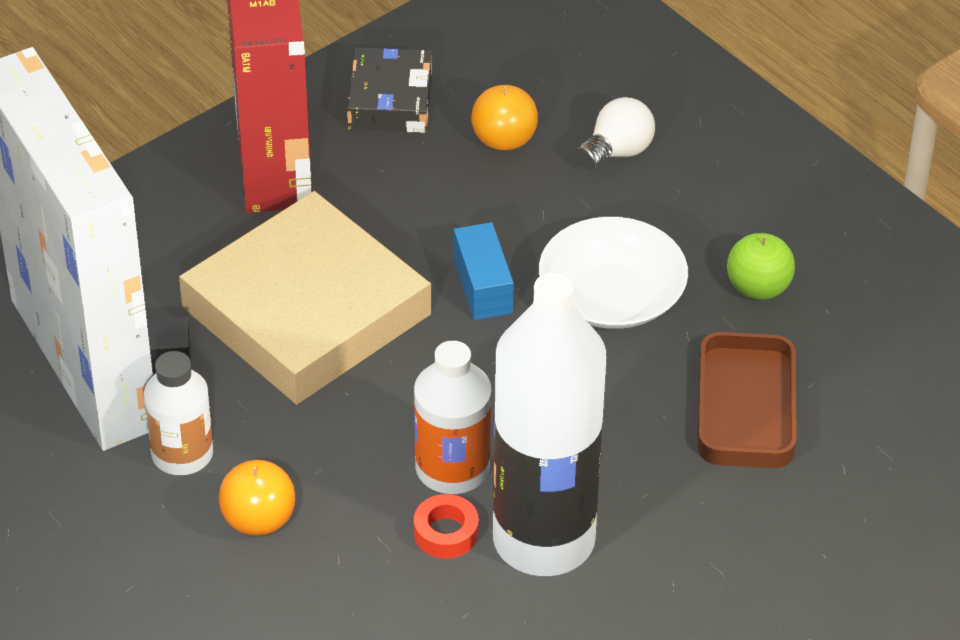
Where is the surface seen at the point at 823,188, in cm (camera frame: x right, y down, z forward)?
(32.8, -12.6, 278.6)

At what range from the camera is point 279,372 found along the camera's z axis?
2588mm

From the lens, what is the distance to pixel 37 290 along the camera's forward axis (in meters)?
2.560

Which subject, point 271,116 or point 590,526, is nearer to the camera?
point 590,526

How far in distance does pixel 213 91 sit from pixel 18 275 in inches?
60.90

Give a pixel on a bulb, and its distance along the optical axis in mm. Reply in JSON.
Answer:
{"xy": [618, 132], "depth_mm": 2772}

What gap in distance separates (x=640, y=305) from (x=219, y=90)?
5.171ft

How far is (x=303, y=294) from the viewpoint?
8.626ft

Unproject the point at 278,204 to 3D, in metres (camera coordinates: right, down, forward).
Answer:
(-0.190, -0.109, 2.754)

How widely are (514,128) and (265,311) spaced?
12.93 inches

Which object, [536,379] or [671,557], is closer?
[536,379]

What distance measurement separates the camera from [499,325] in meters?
2.663

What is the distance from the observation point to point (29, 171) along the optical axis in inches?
95.18

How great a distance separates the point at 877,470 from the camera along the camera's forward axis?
2.551 meters

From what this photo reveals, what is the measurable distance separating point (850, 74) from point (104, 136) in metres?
1.061

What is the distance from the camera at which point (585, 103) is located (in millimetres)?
2863

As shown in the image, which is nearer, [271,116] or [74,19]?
[271,116]

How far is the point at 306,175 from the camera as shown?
2.730 metres
